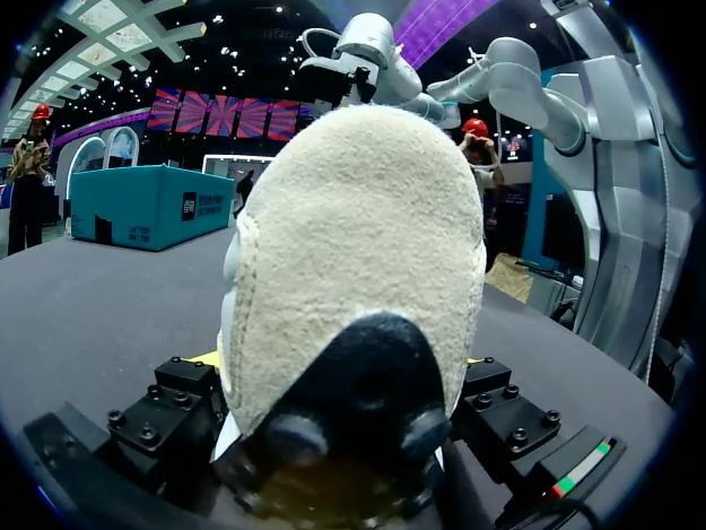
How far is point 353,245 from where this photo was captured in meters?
0.05

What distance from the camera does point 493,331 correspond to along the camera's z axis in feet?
0.72

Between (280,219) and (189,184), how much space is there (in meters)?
0.45

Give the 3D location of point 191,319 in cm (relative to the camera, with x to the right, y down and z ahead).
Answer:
(-12.7, 4.3, 15.4)

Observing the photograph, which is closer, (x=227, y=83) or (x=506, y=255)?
(x=506, y=255)

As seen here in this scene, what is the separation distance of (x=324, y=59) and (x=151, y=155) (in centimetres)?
587.2

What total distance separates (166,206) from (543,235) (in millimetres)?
1632

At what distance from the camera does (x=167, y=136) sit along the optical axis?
3520 mm

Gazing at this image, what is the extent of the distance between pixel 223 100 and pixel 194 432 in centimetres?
600.3

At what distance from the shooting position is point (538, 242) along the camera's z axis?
1841 mm

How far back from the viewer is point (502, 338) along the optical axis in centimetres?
20.5

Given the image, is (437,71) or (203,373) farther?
(437,71)

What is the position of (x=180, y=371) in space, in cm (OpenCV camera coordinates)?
(-5.7, 3.6, 5.8)

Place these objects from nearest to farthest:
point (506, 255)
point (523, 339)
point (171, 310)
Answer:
point (171, 310)
point (523, 339)
point (506, 255)

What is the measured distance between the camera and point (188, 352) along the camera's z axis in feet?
0.39

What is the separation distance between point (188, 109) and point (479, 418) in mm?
6193

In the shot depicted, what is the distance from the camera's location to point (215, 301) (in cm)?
19.2

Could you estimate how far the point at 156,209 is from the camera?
27.4 cm

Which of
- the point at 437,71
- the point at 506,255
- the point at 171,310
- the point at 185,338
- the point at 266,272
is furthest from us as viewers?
the point at 437,71

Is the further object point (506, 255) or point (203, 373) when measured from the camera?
point (506, 255)

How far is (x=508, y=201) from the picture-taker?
3.53 m

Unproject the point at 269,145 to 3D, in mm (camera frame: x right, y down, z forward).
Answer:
(-1813, -2630, 4548)

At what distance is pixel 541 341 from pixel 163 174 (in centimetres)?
56.3
